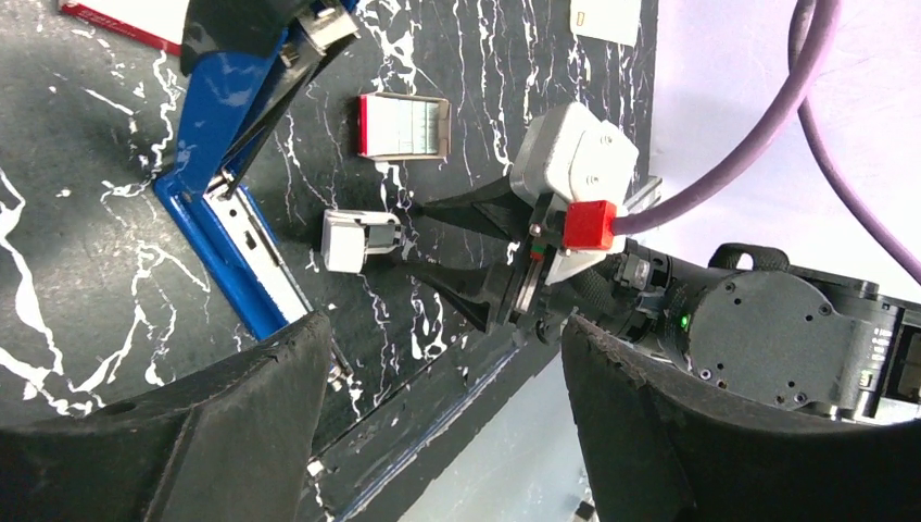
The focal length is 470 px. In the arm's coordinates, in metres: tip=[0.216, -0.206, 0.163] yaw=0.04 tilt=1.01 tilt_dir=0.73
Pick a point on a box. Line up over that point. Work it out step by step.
Box: at (404, 122)
Spot straight below the gripper: (247, 254)
Error right in the image ≈ 0.129 m
Error up in the image ≈ 0.059 m
Image right, in the arm's axes = (cos(yaw), sin(yaw)) = (cos(0.04), sin(0.04)) = (0.999, 0.040)
Image up, in the arm's axes = (-sin(yaw), cos(yaw)) = (-0.040, 0.999)
Move = error right × image right + error up × image up = 0.129 × (0.999, 0.040) + 0.059 × (-0.040, 0.999) = (0.127, 0.064) m
New position = tip + move = (0.216, -0.206) + (0.127, 0.064) = (0.343, -0.142) m
Distance to move = √(0.127² + 0.064²) = 0.142 m
Lined up before moving (within 0.02 m)? 0.142 ≥ 0.02, so no
